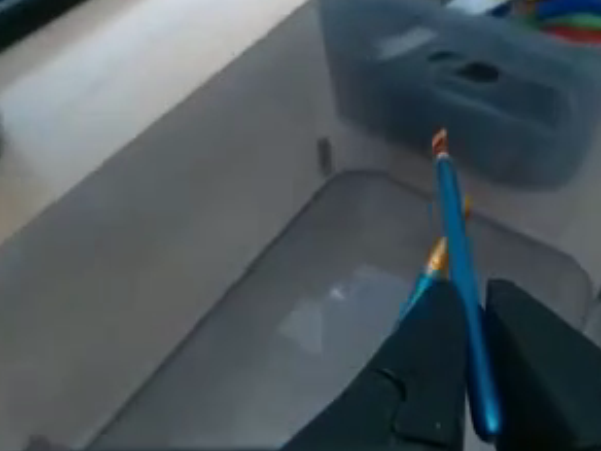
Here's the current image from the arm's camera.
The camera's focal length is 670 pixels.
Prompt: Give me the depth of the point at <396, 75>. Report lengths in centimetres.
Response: Approximately 26.2 centimetres

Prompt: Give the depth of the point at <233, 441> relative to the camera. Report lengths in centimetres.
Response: Approximately 22.0 centimetres

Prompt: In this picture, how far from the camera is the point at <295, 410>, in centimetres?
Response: Approximately 22.4 centimetres

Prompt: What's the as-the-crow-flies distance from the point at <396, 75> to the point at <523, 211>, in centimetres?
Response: Approximately 7.6 centimetres

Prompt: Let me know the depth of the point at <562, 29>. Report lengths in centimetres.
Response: Approximately 30.0 centimetres

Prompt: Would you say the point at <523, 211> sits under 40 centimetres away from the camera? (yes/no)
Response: Yes

